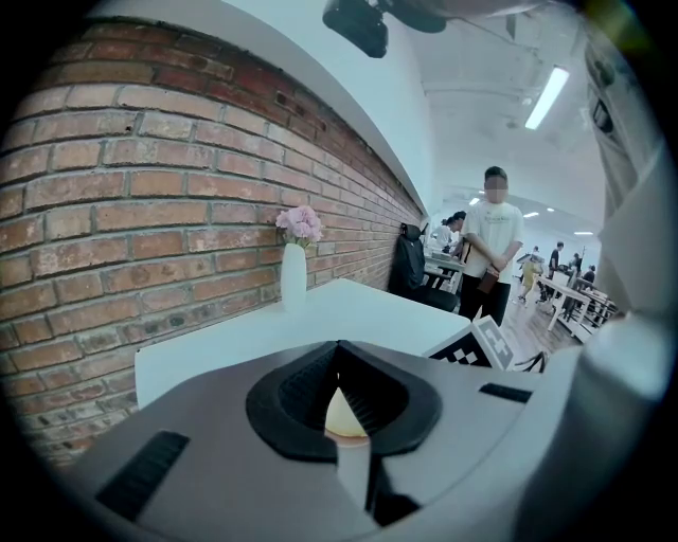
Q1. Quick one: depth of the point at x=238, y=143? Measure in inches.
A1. 10.8 in

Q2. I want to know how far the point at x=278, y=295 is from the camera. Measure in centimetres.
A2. 49.4 cm

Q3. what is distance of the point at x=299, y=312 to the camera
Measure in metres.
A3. 0.459 m

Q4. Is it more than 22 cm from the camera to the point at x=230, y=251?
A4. yes

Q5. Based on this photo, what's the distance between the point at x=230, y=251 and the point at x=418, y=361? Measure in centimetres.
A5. 41.3 cm

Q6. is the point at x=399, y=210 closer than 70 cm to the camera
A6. no

